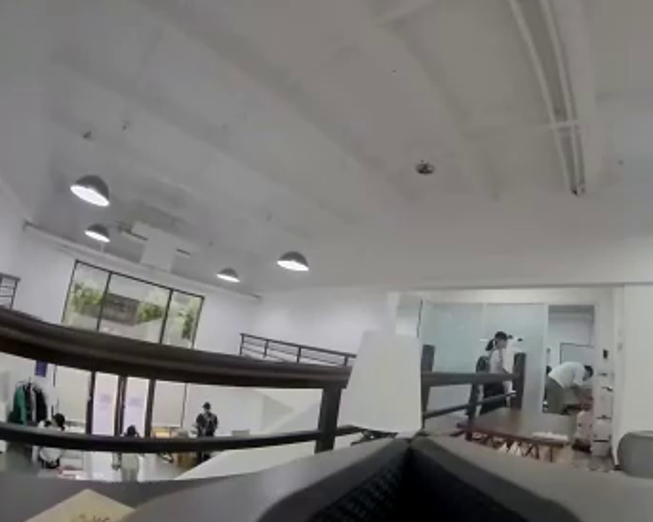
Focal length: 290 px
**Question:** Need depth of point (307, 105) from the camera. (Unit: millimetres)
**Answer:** Around 3266 millimetres.

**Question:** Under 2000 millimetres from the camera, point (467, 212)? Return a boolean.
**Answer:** false

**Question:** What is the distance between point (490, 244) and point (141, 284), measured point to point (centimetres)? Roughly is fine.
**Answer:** ~711 centimetres

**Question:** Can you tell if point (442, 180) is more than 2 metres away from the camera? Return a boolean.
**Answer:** true

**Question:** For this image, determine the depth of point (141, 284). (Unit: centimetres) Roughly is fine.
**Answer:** Approximately 636 centimetres.

